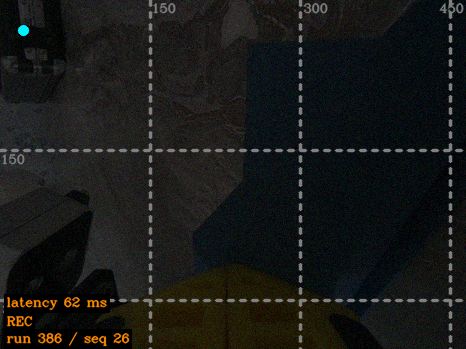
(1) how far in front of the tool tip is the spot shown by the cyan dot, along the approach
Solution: 31.4 cm ahead.
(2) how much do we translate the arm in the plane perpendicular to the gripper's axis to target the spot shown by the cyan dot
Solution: It needs 22.5 cm to the left and 5.4 cm up.
